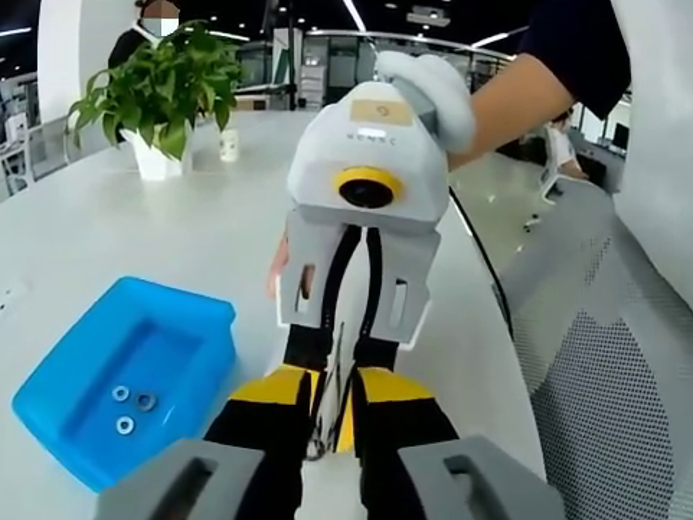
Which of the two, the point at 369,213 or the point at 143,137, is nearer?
the point at 369,213

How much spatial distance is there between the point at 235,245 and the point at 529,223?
8.651ft

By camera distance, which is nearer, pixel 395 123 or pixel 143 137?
pixel 395 123

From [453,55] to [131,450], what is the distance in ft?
20.589

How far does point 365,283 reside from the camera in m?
0.334

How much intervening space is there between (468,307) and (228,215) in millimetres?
365

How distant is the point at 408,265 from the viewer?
6.33 inches

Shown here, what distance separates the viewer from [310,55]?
4.503 metres

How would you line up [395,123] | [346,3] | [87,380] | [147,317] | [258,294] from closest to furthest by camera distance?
[395,123], [87,380], [147,317], [258,294], [346,3]

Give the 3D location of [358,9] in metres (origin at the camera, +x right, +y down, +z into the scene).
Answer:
(0.278, -4.304, 3.948)

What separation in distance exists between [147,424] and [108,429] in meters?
0.036

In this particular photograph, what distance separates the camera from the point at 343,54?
177.76 inches

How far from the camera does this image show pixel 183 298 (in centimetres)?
21.5

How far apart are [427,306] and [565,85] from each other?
0.258m

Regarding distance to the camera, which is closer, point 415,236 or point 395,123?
point 395,123

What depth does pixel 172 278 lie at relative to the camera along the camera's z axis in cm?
30.7

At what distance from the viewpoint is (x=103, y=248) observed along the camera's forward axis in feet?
1.099

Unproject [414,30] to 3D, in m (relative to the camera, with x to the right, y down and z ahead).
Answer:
(1.325, -4.136, 4.312)

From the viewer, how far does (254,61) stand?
4.480 metres

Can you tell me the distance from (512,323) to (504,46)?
6.297m

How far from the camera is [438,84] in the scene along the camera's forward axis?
11.2 cm

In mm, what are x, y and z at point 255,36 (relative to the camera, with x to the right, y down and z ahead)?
(-1578, -3957, 4171)

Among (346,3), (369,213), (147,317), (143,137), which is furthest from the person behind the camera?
(346,3)
